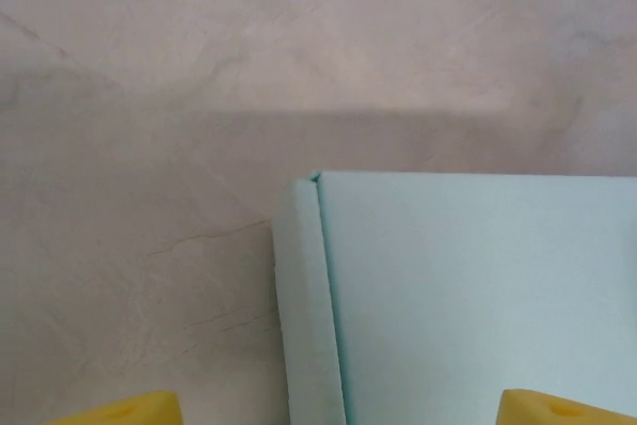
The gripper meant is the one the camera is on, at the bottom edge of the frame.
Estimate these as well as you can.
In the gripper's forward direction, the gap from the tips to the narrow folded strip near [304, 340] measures 2.6 cm.
